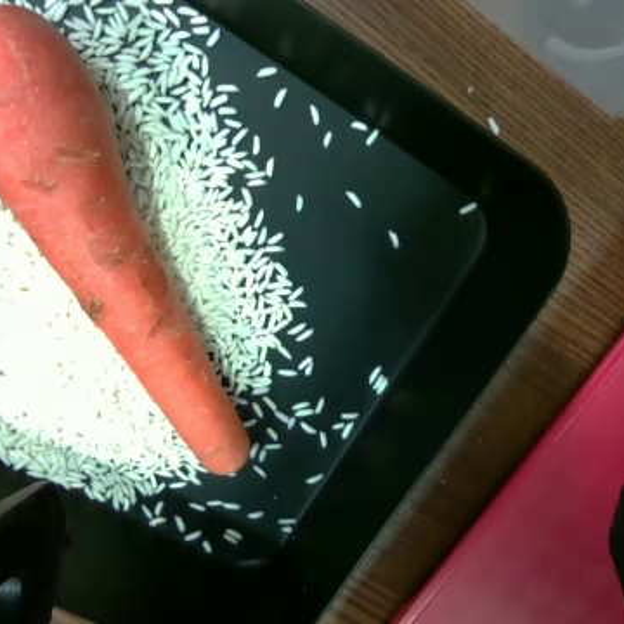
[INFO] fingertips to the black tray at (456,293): 11.8 centimetres
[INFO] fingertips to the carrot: 12.2 centimetres
